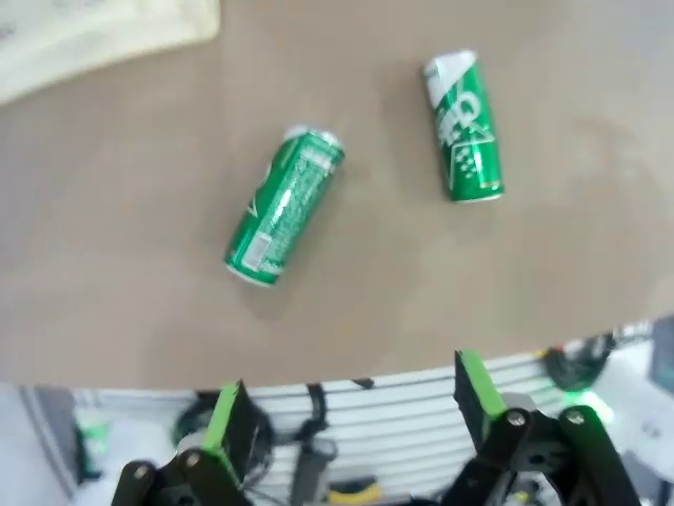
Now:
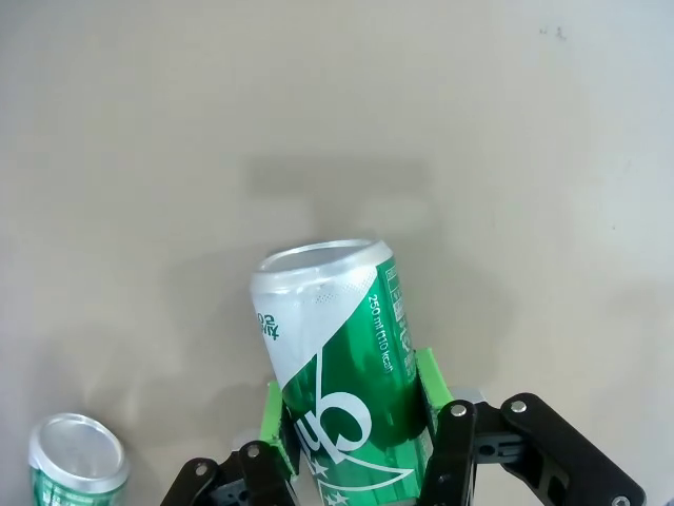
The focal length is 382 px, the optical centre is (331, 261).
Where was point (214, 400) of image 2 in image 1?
[379, 147]
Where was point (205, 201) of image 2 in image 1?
[377, 64]
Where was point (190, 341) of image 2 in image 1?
[370, 119]
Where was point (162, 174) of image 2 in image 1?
[359, 51]
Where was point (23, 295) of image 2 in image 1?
[284, 96]
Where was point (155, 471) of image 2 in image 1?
[344, 189]
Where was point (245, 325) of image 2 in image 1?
[394, 114]
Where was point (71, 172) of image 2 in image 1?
[315, 45]
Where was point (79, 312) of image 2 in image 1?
[317, 104]
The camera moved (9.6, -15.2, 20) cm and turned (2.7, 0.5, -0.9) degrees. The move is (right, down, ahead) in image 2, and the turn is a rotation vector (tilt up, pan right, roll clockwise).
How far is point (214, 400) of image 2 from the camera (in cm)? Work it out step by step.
Match in image 1: (379, 147)
Lens distortion: too large to triangulate
Depth by eye ≈ 15.6 cm
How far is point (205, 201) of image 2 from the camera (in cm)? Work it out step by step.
Match in image 1: (377, 64)
Lens distortion: too large to triangulate
Depth by eye ≈ 14.8 cm
